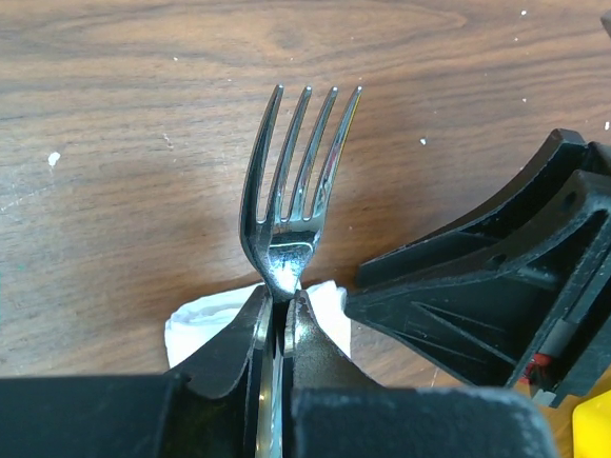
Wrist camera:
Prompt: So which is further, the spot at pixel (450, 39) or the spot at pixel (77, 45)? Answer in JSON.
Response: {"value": "spot at pixel (450, 39)"}

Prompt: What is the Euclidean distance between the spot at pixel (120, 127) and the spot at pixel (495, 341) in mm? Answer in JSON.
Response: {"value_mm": 187}

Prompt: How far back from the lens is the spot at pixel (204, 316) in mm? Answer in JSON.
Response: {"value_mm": 192}

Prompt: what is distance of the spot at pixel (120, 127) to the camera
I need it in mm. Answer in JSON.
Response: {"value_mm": 182}

